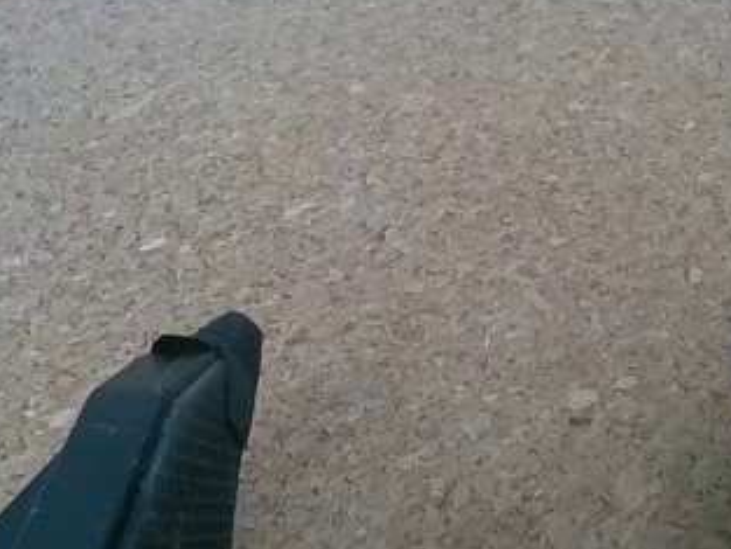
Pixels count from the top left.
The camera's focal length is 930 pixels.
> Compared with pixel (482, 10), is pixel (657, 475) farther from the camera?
No
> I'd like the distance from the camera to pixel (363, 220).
6.3 inches
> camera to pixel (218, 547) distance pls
3.9 inches
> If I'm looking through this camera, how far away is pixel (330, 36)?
8.0 inches
